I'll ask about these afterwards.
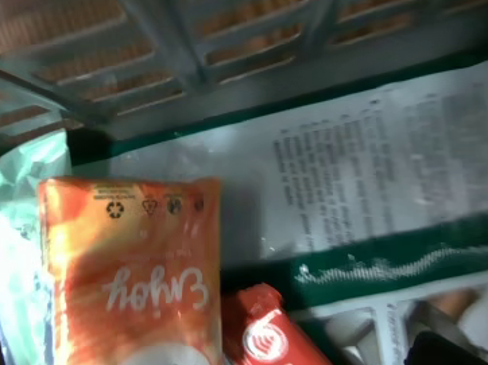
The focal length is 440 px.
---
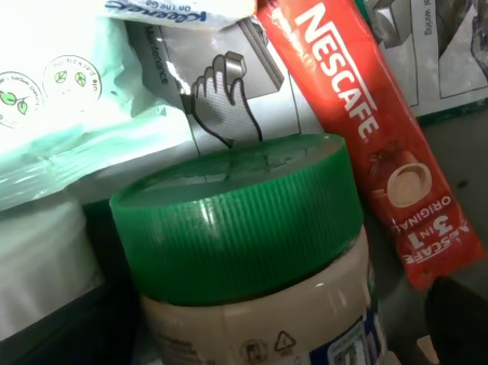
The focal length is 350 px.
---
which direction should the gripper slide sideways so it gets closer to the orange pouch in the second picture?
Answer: Right
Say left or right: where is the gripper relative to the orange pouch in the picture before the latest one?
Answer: Right
